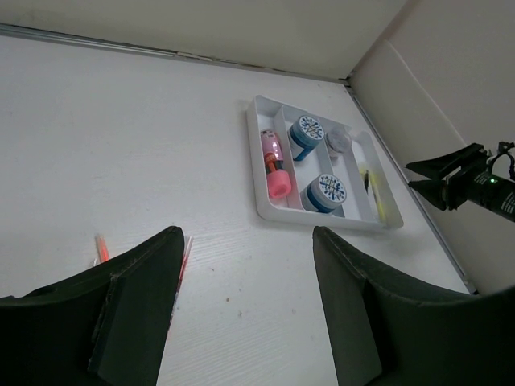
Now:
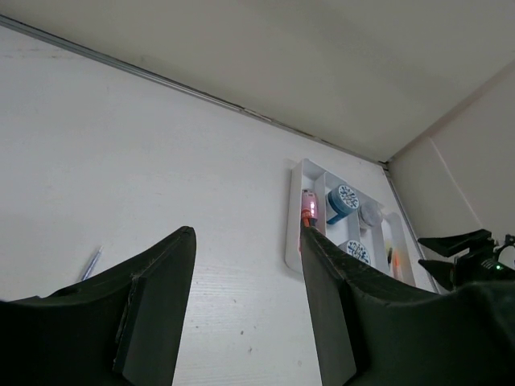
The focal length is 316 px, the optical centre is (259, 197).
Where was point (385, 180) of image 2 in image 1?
[349, 98]
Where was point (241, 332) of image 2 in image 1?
[227, 299]
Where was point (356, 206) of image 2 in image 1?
[321, 136]
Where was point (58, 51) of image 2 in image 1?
out of view
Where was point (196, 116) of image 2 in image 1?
[121, 74]
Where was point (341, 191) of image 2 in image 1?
[303, 124]
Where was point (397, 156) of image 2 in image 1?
[357, 68]
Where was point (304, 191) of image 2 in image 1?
[263, 133]
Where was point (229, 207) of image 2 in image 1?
[185, 171]
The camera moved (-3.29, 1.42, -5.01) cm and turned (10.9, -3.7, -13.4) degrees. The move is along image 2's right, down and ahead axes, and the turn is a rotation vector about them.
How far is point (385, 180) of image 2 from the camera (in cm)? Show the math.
Same point in image 1: (349, 98)
Lens distortion: small
With the camera's turn undone = (349, 98) rotated by (-10.9, 3.7, 13.4) degrees = (381, 184)
Parallax in x = 381 - 385 = -4 px, too small to triangulate
Depth ≈ 96.8 cm
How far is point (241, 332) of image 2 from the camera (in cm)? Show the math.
Same point in image 1: (227, 299)
Lens distortion: small
With the camera's turn undone = (227, 299) rotated by (-10.9, 3.7, 13.4) degrees = (214, 360)
Parallax in y = 360 - 332 = 28 px
Pixels from centre = 360 - 197 = 163 px
Depth = (focal length × move down - pixels from centre × move ahead) / parallax = (316 × 1.42 - 163 × (-5.01)) / 28 = (448.72 - (-816.63)) / 28 = 1265.35 / 28 = 45.2 cm
